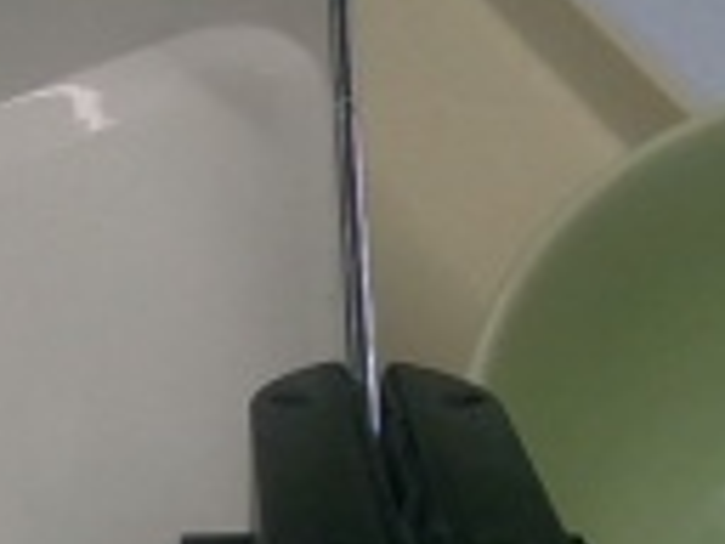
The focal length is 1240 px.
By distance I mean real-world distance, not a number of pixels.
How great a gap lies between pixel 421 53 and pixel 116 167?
6.6 cm

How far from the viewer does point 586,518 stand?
168 mm

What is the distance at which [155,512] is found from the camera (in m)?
0.18

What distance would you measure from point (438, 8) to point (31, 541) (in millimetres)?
138

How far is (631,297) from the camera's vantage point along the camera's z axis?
0.505ft

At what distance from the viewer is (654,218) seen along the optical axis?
14.9cm

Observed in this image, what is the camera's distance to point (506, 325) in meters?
0.12

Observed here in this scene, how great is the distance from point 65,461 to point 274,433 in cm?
10.2

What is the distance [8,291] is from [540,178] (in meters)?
0.10

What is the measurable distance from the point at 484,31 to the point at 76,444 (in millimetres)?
120

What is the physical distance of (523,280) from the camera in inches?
5.20

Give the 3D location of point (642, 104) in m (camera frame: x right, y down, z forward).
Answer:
(0.050, -0.029, 0.230)

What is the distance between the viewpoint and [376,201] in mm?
224

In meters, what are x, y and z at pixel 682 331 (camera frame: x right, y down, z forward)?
(0.041, 0.008, 0.164)

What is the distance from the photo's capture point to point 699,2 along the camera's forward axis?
269mm

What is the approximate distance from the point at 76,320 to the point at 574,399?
8.9 centimetres

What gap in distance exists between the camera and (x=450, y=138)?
9.22 inches

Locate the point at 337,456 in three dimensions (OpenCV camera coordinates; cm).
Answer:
(-0.2, 1.4, 9.1)
